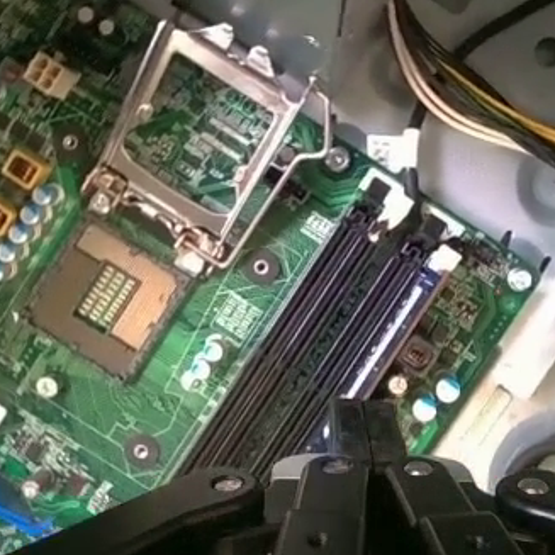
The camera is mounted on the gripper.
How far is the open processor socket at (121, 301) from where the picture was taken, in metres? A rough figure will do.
approx. 0.22 metres
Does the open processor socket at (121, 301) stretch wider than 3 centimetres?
yes
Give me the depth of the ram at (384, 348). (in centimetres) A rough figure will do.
approx. 21 centimetres
